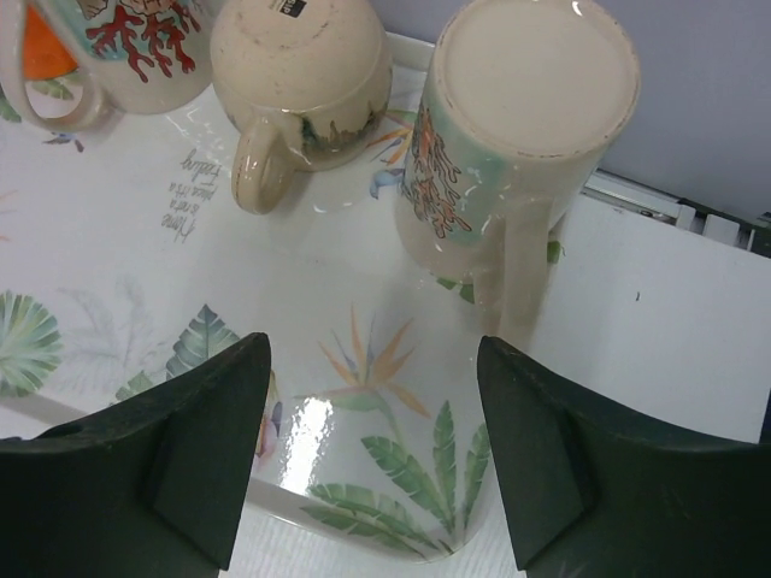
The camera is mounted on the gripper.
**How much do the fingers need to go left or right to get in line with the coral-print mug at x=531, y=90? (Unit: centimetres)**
5.4 centimeters right

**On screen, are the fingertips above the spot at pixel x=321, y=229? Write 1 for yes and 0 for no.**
0

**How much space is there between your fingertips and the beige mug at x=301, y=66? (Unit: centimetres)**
15.5 centimeters

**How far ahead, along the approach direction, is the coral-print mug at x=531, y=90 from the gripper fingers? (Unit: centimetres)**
7.5 centimeters

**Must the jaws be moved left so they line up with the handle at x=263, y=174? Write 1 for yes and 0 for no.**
1

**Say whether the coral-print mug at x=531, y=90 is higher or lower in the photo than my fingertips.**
higher

